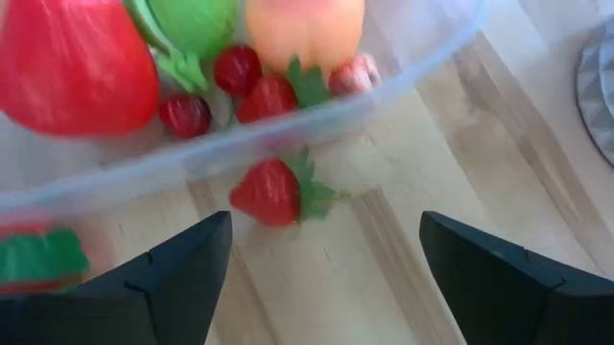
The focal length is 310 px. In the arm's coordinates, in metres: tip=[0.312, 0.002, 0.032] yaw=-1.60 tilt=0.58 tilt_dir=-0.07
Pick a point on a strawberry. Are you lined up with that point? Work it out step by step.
Strawberry: pixel (273, 193)
Going straight down, the gripper lands at: (325, 229)
Error right in the picture ≈ -0.023 m
Error up in the picture ≈ 0.014 m
Picture right, in the arm's axes = (cos(yaw), sin(yaw)) = (cos(-1.60), sin(-1.60)) = (-0.029, -1.000)
Picture up, in the arm's axes = (-sin(yaw), cos(yaw)) = (1.000, -0.029)
Move = error right × picture right + error up × picture up = -0.023 × (-0.029, -1.000) + 0.014 × (1.000, -0.029) = (0.015, 0.023) m
Target = tip + move = (0.312, 0.002) + (0.015, 0.023) = (0.327, 0.025) m
Distance to move = √(0.015² + 0.023²) = 0.027 m
Lined up (within 0.02 m)? 0.027 ≥ 0.02, so no
